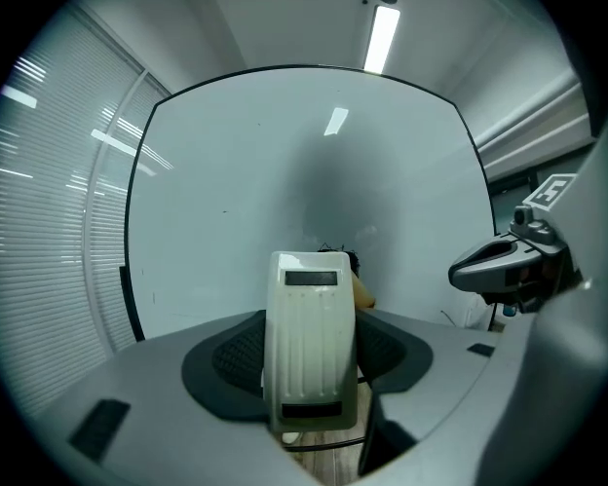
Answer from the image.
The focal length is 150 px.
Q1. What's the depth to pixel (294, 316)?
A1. 8.0cm.

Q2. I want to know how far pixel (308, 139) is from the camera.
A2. Roughly 28.3cm from the viewpoint.

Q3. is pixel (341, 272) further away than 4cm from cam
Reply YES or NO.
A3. YES

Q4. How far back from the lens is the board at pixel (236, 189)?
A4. Close to 27.8cm.

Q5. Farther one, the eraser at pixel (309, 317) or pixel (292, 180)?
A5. Pixel (292, 180), I'd say.

